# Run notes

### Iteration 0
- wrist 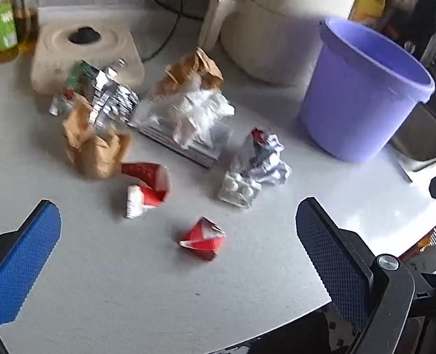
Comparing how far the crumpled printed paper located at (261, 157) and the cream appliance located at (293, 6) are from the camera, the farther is the cream appliance.
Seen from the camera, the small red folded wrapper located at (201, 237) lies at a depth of 0.291 metres.

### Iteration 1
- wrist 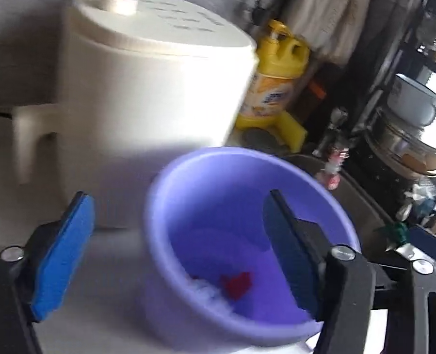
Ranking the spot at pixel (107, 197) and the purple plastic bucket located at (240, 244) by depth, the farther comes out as the purple plastic bucket located at (240, 244).
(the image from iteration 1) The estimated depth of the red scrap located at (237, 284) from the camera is 0.345 metres.

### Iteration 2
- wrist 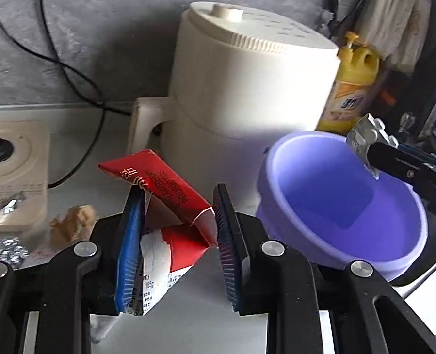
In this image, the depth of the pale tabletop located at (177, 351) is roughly 0.281 metres.
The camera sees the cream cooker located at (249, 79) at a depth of 0.304 metres.
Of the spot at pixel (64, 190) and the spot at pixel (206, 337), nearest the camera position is the spot at pixel (206, 337).
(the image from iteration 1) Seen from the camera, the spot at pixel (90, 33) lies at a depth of 0.211 metres.
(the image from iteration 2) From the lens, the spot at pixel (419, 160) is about 0.167 metres away.
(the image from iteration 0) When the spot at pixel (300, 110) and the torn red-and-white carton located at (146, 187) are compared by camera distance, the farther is the spot at pixel (300, 110).
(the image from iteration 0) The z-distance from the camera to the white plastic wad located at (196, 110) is 0.340 metres.
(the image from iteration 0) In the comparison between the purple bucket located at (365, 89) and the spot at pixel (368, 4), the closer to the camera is the purple bucket located at (365, 89).
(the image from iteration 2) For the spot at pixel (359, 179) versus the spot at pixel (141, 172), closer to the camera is the spot at pixel (141, 172).
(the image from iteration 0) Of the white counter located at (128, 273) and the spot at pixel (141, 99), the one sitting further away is the spot at pixel (141, 99).
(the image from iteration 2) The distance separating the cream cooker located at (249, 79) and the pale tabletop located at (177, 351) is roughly 0.302 metres.
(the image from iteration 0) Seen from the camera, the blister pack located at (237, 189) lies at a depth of 0.328 metres.
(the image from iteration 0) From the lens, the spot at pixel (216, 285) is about 0.270 metres away.
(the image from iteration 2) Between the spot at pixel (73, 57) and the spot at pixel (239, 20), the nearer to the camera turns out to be the spot at pixel (239, 20).
